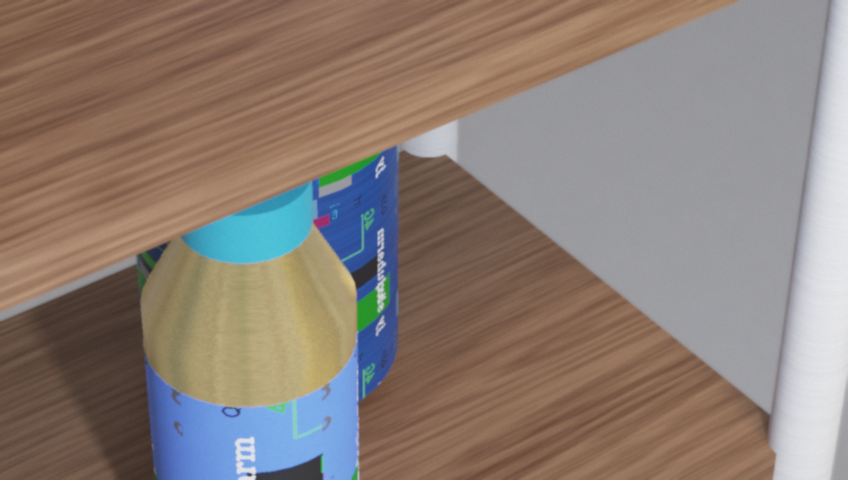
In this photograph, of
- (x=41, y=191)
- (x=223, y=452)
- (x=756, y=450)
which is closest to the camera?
(x=41, y=191)

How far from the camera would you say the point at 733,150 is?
2461 mm

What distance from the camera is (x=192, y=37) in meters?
0.460

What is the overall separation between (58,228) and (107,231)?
10 millimetres

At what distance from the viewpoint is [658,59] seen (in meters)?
2.595

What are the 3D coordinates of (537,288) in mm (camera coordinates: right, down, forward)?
(32, 14, 657)

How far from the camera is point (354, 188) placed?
1.856ft

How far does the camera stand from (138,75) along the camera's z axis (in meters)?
0.449

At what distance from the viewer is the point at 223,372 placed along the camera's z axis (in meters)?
0.510

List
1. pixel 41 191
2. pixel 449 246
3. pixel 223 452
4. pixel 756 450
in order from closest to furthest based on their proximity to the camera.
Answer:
pixel 41 191, pixel 223 452, pixel 756 450, pixel 449 246

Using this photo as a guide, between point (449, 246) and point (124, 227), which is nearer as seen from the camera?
point (124, 227)

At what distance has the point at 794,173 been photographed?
2.430m

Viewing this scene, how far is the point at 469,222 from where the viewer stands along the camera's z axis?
0.680 m

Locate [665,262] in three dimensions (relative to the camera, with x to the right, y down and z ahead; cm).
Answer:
(24.0, 2.2, 231.1)

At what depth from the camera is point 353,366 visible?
1.748 ft

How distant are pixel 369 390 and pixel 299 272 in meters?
0.108

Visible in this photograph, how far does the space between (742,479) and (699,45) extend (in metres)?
2.050

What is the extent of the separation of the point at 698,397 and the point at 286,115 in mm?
218

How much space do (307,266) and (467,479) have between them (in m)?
0.107

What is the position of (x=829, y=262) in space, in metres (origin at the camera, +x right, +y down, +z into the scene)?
(0.098, 0.005, 0.561)

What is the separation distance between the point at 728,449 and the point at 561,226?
175.2 centimetres

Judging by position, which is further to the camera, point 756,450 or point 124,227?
point 756,450
